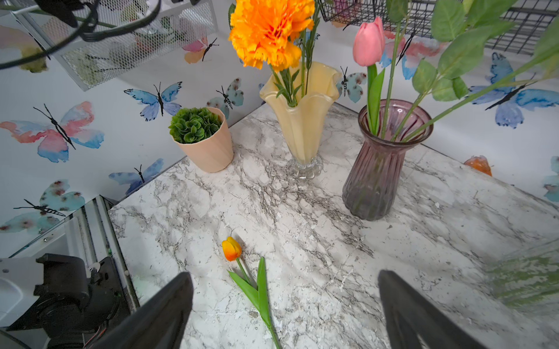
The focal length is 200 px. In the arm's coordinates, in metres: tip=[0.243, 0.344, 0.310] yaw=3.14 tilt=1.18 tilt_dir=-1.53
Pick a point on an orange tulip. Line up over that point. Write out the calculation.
Orange tulip: at (232, 247)
Going straight down, the gripper lands at: (302, 333)
Error right in the picture ≈ -0.128 m
Error up in the picture ≈ 0.124 m
Picture right, in the arm's axes = (cos(yaw), sin(yaw)) = (cos(3.14), sin(3.14)) = (-1.000, 0.002)
Picture up, in the arm's axes = (-sin(yaw), cos(yaw)) = (-0.002, -1.000)
Move = error right × picture right + error up × picture up = -0.128 × (-1.000, 0.002) + 0.124 × (-0.002, -1.000) = (0.128, -0.124) m
Target = tip + move = (0.243, 0.344) + (0.128, -0.124) = (0.371, 0.220) m
Length of the move = √(0.128² + (-0.124)²) = 0.178 m
Lined up to begin with (within 0.02 m)? 0.178 ≥ 0.02, so no
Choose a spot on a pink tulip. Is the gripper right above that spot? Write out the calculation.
Pink tulip: at (369, 42)
Going straight down, the gripper lands at: (302, 333)
Error right in the picture ≈ 0.099 m
Error up in the picture ≈ 0.219 m
Picture right, in the arm's axes = (cos(yaw), sin(yaw)) = (cos(3.14), sin(3.14)) = (-1.000, 0.002)
Picture up, in the arm's axes = (-sin(yaw), cos(yaw)) = (-0.002, -1.000)
Move = error right × picture right + error up × picture up = 0.099 × (-1.000, 0.002) + 0.219 × (-0.002, -1.000) = (-0.099, -0.219) m
Target = tip + move = (0.243, 0.344) + (-0.099, -0.219) = (0.144, 0.125) m
Length of the move = √((-0.099)² + (-0.219)²) = 0.240 m
Lined up (within 0.02 m)? 0.240 ≥ 0.02, so no
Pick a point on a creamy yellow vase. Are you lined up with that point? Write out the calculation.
Creamy yellow vase: at (302, 121)
Going straight down, the gripper lands at: (302, 333)
Error right in the picture ≈ 0.025 m
Error up in the picture ≈ 0.266 m
Picture right, in the arm's axes = (cos(yaw), sin(yaw)) = (cos(3.14), sin(3.14)) = (-1.000, 0.002)
Picture up, in the arm's axes = (-sin(yaw), cos(yaw)) = (-0.002, -1.000)
Move = error right × picture right + error up × picture up = 0.025 × (-1.000, 0.002) + 0.266 × (-0.002, -1.000) = (-0.026, -0.266) m
Target = tip + move = (0.243, 0.344) + (-0.026, -0.266) = (0.217, 0.078) m
Length of the move = √((-0.026)² + (-0.266)²) = 0.267 m
Lined up (within 0.02 m)? 0.267 ≥ 0.02, so no
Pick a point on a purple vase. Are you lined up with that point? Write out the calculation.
Purple vase: at (377, 169)
Going straight down, the gripper lands at: (302, 333)
Error right in the picture ≈ 0.139 m
Error up in the picture ≈ 0.187 m
Picture right, in the arm's axes = (cos(yaw), sin(yaw)) = (cos(3.14), sin(3.14)) = (-1.000, 0.002)
Picture up, in the arm's axes = (-sin(yaw), cos(yaw)) = (-0.002, -1.000)
Move = error right × picture right + error up × picture up = 0.139 × (-1.000, 0.002) + 0.187 × (-0.002, -1.000) = (-0.139, -0.187) m
Target = tip + move = (0.243, 0.344) + (-0.139, -0.187) = (0.104, 0.157) m
Length of the move = √((-0.139)² + (-0.187)²) = 0.233 m
Lined up (within 0.02 m)? 0.233 ≥ 0.02, so no
